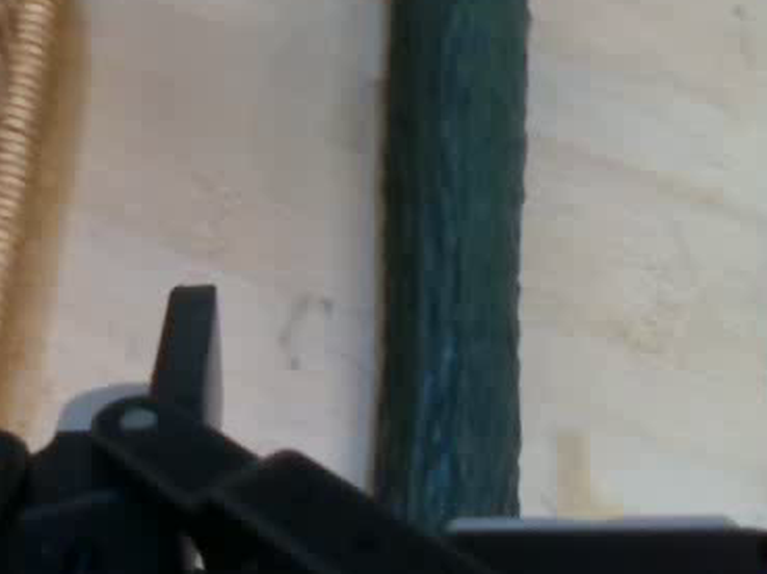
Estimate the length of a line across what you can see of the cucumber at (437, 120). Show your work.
Real span ~ 3.6 cm
Endpoints: (386, 119), (523, 123)
Apparent span = sqrt((523 - 386)**2 + (123 - 119)**2) = 137 px
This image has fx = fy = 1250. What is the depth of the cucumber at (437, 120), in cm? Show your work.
Distance = focal length * real span / apparent span = 1250 * 3.6 / 137 = 32.8 cm
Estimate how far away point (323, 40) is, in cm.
38.0
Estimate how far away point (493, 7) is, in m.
0.338
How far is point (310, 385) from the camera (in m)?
0.343
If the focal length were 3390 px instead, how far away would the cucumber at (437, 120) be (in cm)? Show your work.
Distance = focal length * real span / apparent span = 3390 * 3.6 / 137 = 89.1 cm
